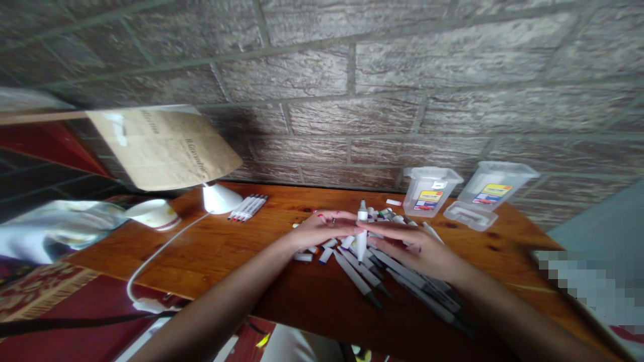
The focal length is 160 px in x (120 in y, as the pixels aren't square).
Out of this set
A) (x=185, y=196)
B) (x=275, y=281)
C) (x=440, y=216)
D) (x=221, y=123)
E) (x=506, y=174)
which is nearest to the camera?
(x=275, y=281)

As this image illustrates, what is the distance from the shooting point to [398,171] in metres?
0.447

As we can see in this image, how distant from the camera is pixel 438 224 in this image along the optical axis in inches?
14.41

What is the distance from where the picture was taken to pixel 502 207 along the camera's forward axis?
40.2 cm

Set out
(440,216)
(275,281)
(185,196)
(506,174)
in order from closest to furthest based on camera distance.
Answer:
(275,281) < (506,174) < (440,216) < (185,196)

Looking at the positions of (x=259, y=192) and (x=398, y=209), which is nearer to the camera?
(x=398, y=209)

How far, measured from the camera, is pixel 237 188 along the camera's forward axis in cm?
55.2

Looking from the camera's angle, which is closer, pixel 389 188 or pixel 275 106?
pixel 275 106

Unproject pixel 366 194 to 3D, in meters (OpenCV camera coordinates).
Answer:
(0.127, 0.049, 0.496)

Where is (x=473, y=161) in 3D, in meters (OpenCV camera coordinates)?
(0.354, -0.066, 0.382)

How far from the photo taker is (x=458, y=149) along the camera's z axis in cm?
36.8

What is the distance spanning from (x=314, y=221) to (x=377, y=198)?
26.2 centimetres

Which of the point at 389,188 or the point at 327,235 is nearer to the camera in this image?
the point at 327,235

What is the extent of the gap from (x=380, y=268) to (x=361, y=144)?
0.358 meters

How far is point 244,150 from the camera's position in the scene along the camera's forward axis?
1.695ft

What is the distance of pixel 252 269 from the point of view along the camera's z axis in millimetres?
232

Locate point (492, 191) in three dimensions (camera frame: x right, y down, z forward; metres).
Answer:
(0.366, 0.025, 0.351)

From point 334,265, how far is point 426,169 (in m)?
0.324

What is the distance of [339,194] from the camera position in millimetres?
510

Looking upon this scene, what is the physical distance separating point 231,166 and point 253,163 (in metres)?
0.205

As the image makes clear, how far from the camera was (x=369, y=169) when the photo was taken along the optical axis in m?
0.465

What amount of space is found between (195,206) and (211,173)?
272 mm

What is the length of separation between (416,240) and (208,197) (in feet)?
1.585
